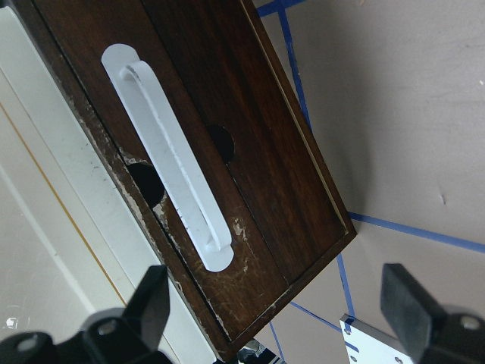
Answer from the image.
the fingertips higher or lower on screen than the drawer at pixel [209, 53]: lower
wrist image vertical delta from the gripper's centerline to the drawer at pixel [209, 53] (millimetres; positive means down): -118
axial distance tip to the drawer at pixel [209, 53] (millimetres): 196
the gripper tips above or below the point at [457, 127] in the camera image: below
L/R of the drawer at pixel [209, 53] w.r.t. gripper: left
